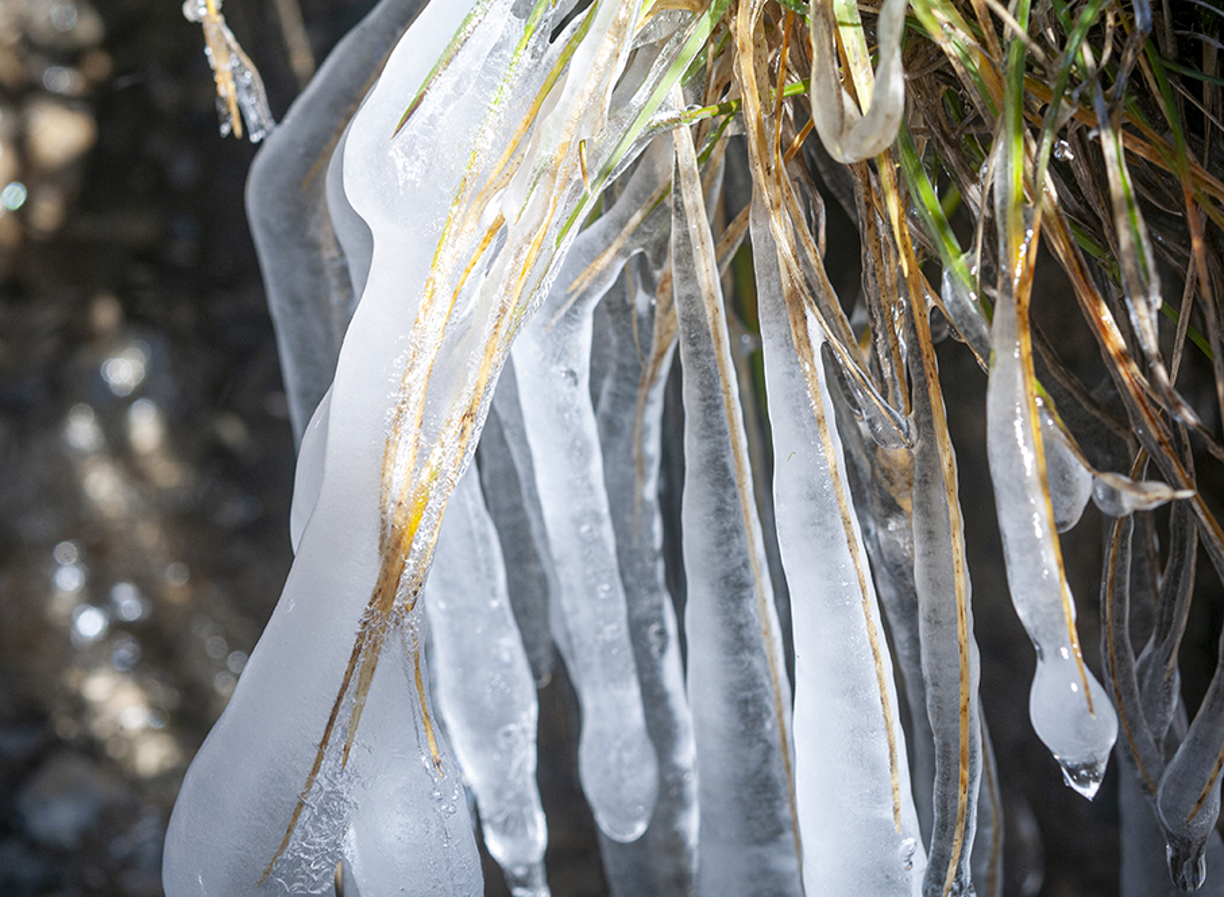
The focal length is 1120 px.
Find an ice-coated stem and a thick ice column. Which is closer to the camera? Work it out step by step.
Ice-coated stem: at (1030, 498), depth ~ 17.8 cm
Thick ice column: at (589, 524), depth ~ 24.7 cm
Comparison: 17.8 < 24.7
Closer to the camera: ice-coated stem
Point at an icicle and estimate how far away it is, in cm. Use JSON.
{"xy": [726, 592], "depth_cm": 23.0}
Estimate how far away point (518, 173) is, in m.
0.190
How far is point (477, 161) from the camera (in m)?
0.197
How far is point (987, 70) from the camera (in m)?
0.187
